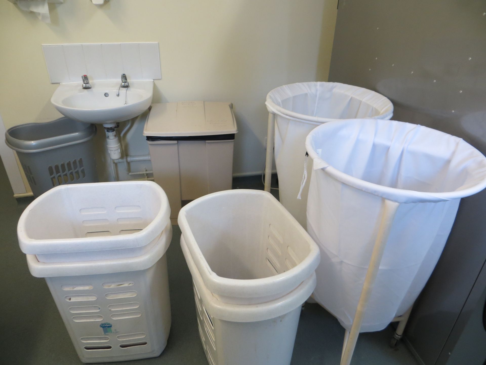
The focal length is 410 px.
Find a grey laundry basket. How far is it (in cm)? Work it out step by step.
Location: (54, 152)
Endpoints: (6, 144), (94, 159)
Apparent size = sqrt((94 - 6)**2 + (159 - 144)**2) = 89 px
Real size ~ 38.8 cm
Distance from the camera = focal length * real size / apparent size = 410 * 38.8 / 89 = 178.7 cm
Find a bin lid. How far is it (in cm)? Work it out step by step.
Location: (190, 120)
Endpoints: (145, 121), (234, 117)
Apparent size = sqrt((234 - 145)**2 + (121 - 117)**2) = 89 px
Real size ~ 39.5 cm
Distance from the camera = focal length * real size / apparent size = 410 * 39.5 / 89 = 182.0 cm
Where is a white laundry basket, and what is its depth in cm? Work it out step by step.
Location: (94, 222)
Endpoints: (17, 232), (168, 210)
Apparent size = sqrt((168 - 17)**2 + (232 - 210)**2) = 153 px
Real size ~ 49.1 cm
Distance from the camera = focal length * real size / apparent size = 410 * 49.1 / 153 = 131.6 cm
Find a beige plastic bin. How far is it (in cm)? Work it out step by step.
Location: (191, 149)
Endpoints: (176, 223), (194, 101)
Apparent size = sqrt((194 - 176)**2 + (223 - 101)**2) = 123 px
Real size ~ 55.1 cm
Distance from the camera = focal length * real size / apparent size = 410 * 55.1 / 123 = 183.7 cm
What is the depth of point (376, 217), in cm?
103.1
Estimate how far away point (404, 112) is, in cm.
141.5
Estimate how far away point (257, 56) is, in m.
1.99
